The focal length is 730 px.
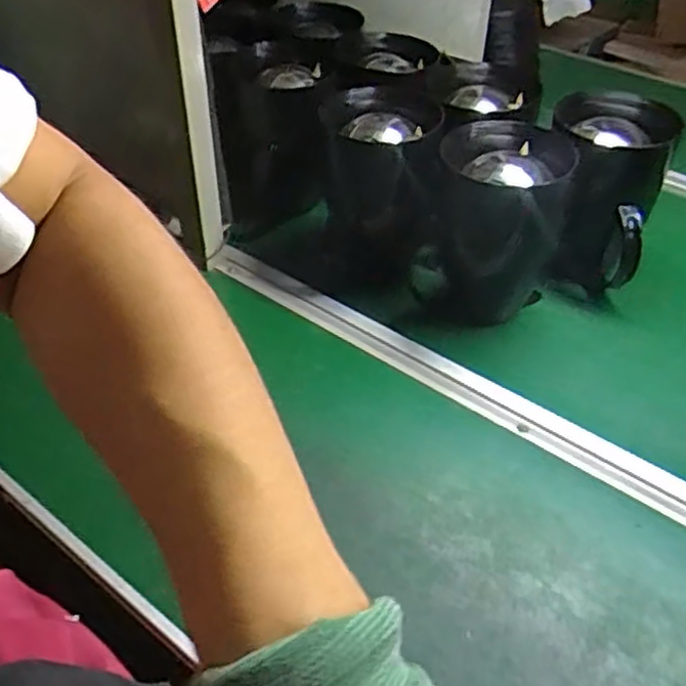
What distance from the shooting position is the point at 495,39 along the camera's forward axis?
1192 millimetres

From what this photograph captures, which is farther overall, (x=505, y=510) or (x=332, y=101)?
(x=332, y=101)

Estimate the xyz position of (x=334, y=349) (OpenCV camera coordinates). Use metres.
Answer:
(-0.009, 0.007, 0.762)

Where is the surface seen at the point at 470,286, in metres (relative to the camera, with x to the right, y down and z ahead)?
(0.137, -0.061, 0.778)

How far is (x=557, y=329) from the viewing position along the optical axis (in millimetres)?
822

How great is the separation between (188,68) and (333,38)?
31.3 cm

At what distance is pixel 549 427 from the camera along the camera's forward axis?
67.9 centimetres

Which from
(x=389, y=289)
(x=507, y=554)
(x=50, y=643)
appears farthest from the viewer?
(x=389, y=289)

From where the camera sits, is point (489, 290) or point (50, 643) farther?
point (489, 290)

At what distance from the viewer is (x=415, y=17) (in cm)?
112.7

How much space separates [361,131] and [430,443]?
34.3cm

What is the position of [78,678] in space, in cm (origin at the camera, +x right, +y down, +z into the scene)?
(-14.8, 18.7, 40.6)

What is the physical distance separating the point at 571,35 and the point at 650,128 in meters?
1.193

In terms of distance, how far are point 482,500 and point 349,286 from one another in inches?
12.12

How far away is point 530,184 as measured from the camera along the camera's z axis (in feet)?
2.222

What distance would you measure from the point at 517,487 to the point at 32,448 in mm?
475

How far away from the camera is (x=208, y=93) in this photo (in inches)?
29.50

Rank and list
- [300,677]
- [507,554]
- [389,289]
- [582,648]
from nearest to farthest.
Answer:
[300,677], [582,648], [507,554], [389,289]

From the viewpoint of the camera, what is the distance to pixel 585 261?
822 mm

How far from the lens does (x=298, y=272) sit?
845 millimetres

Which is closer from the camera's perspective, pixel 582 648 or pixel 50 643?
pixel 50 643

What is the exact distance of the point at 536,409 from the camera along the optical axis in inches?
27.23

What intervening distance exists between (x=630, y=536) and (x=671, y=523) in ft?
0.139
